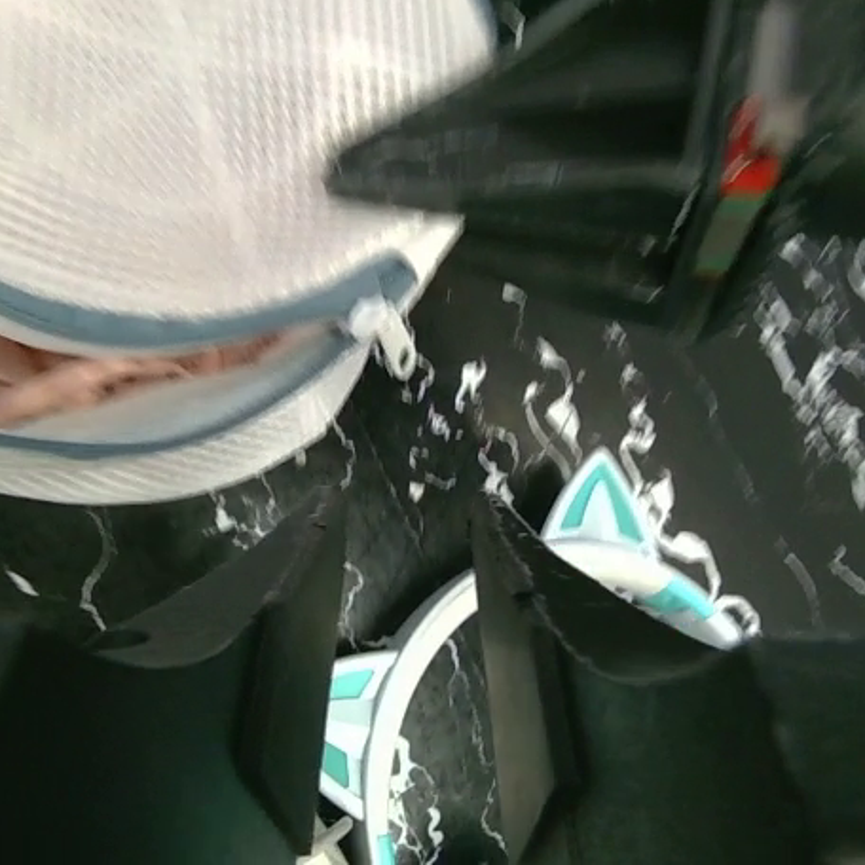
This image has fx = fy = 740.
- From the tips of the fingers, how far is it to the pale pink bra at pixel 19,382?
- 9.3 centimeters
